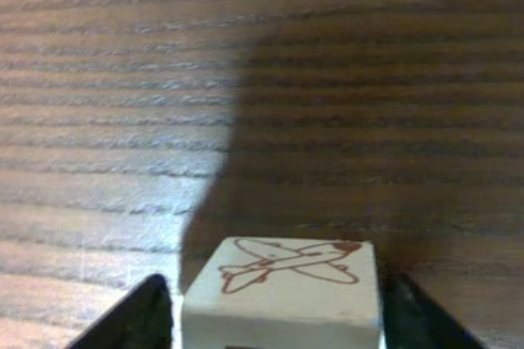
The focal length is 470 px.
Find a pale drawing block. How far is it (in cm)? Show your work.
Position in the image: (280, 311)
Edge pixels: (182, 322), (379, 322)
Apparent size = 379 - 182 = 197 px
Physical size ≈ 2.9 cm
Depth = focal length * physical size / apparent size = 470 * 2.9 / 197 = 6.9 cm
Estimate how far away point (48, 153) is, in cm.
10.4
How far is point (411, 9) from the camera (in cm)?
8.6
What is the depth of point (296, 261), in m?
0.09
